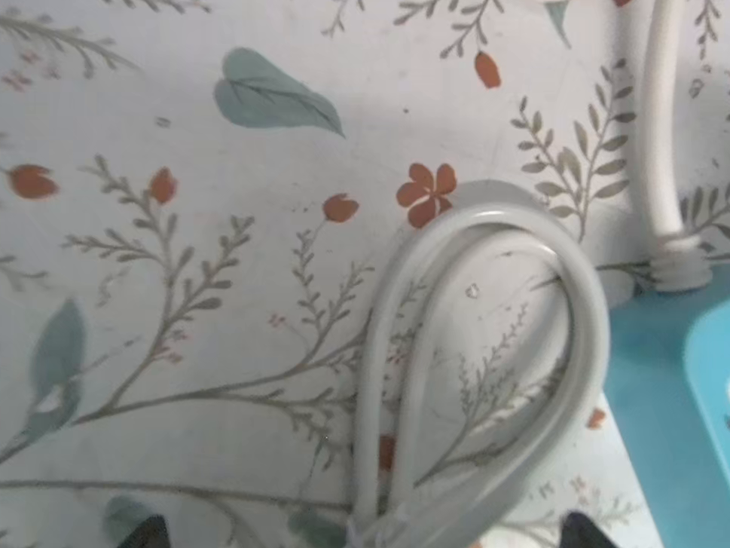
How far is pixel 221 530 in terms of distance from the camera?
116 mm

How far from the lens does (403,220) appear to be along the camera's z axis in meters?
0.129

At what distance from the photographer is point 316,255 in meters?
0.124

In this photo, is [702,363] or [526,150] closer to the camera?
[702,363]

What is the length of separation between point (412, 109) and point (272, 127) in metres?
0.036

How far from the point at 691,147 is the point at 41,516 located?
0.612 feet

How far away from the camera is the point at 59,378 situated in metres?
0.112

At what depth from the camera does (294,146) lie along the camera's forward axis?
0.125m

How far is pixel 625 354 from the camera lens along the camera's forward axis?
0.123 metres

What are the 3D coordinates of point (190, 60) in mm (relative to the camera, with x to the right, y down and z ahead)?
(-42, -49, 122)

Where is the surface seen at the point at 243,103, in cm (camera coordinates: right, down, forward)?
(-3.0, -3.9, 12.3)

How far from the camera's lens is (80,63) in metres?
0.117

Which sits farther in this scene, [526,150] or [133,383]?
[526,150]

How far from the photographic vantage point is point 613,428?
13.5cm

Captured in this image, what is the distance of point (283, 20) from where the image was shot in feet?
0.415

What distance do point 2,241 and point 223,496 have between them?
72 mm

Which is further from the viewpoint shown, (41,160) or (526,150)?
(526,150)

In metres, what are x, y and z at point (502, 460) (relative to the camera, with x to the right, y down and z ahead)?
(0.034, 0.043, 0.128)

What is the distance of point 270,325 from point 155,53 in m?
0.067

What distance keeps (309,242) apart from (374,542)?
0.066 metres

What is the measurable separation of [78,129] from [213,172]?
31mm
